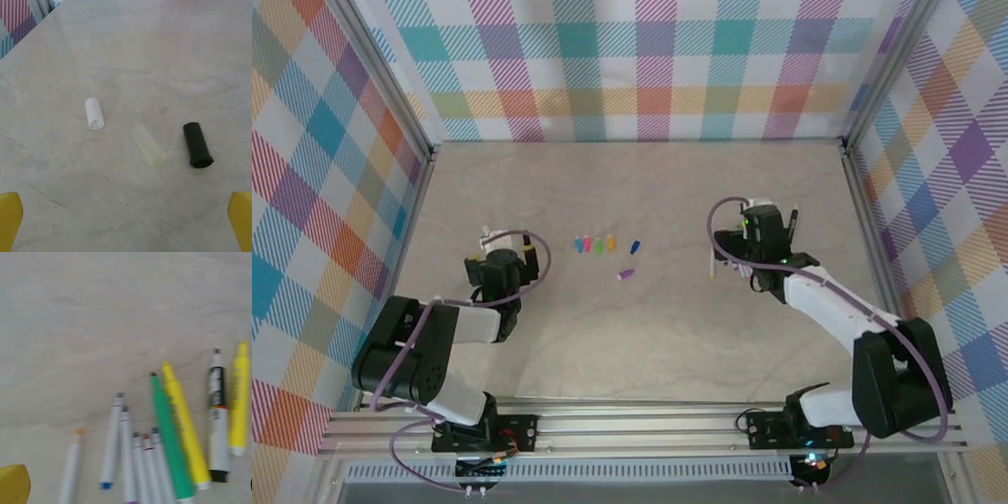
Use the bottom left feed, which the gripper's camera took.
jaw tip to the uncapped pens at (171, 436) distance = 4.3 in
